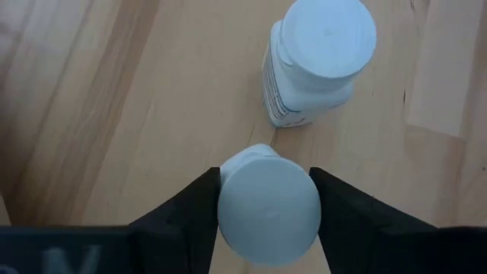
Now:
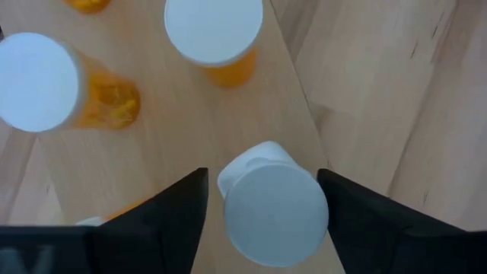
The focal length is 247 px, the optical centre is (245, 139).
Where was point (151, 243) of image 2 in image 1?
on the gripper
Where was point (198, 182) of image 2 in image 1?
on the gripper
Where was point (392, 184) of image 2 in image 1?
out of view
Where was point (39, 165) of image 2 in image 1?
out of view
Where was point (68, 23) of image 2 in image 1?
out of view
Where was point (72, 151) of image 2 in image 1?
out of view
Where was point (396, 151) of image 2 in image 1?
out of view
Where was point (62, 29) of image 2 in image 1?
out of view
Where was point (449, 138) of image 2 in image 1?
out of view
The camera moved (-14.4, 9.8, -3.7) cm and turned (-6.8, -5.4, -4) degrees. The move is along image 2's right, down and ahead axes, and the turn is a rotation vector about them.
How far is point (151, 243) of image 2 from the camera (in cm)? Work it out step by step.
In image 1: it moves with the camera, so can't triangulate
Depth by eye ≈ 5.3 cm
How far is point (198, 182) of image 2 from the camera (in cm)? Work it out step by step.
In image 1: it moves with the camera, so can't triangulate
Depth by eye ≈ 8.8 cm
